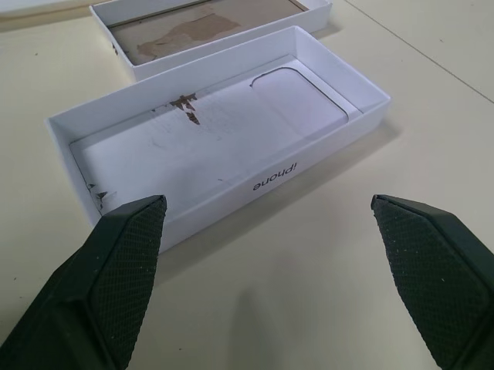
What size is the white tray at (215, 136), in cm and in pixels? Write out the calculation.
True size ≈ 20.9 cm
Edge pixels: (79, 196), (361, 74)
Apparent size = √((361 − 79)² + (196 − 74)²) = 307 px
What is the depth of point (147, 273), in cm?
8.2
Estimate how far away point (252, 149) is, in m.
0.210
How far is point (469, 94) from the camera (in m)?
0.254
